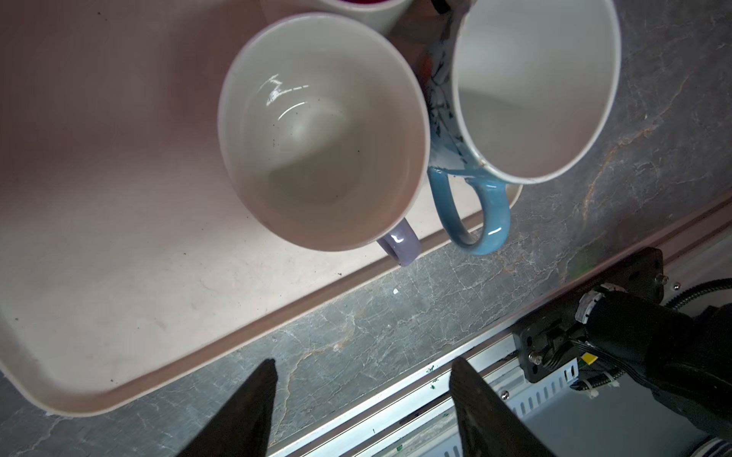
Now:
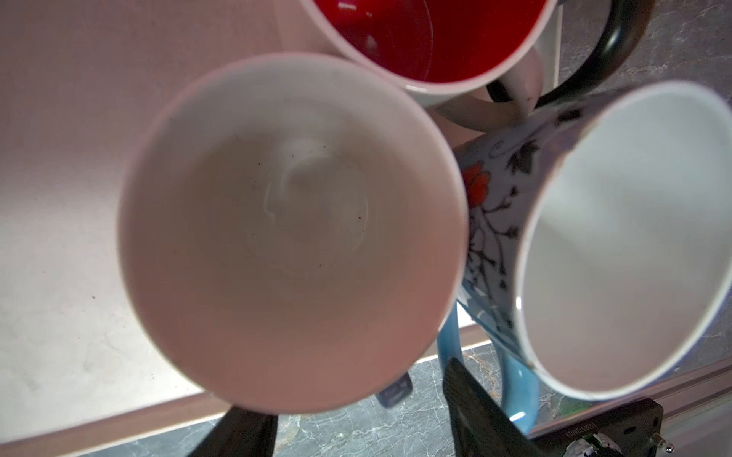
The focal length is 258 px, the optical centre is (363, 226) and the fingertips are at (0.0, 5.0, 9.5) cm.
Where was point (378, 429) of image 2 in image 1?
[416, 316]
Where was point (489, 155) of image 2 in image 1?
[431, 43]
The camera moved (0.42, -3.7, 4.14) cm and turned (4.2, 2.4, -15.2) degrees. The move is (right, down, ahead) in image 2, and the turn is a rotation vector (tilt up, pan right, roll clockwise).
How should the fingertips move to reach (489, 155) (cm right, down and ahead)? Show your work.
Match in image 1: (431, 43)
Lens distortion: small, but non-square pixels can throw off triangulation
Depth by eye ≈ 7.9 cm
Right of the camera ≈ 3.9 cm
Down from the camera ≈ -2.0 cm
Offset = (right, down, depth) − fingertips = (3.9, -2.0, 7.9) − (0.0, 5.0, 9.5) = (3.9, -7.0, -1.6) cm
Between the fingers? no
